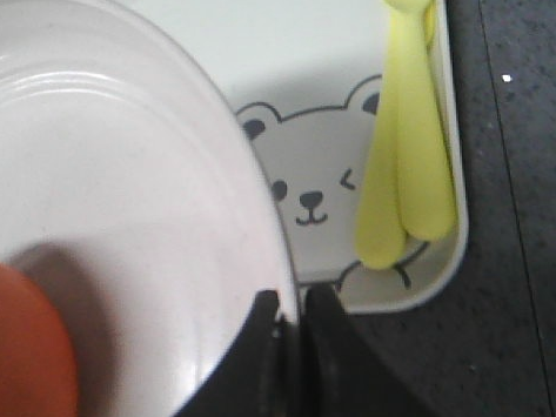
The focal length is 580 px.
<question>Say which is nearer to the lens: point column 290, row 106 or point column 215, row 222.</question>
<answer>Point column 215, row 222</answer>
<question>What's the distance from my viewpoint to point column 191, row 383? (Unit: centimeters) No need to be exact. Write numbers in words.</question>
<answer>Fourteen centimetres</answer>
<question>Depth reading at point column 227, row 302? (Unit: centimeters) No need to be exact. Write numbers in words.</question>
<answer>Fourteen centimetres</answer>
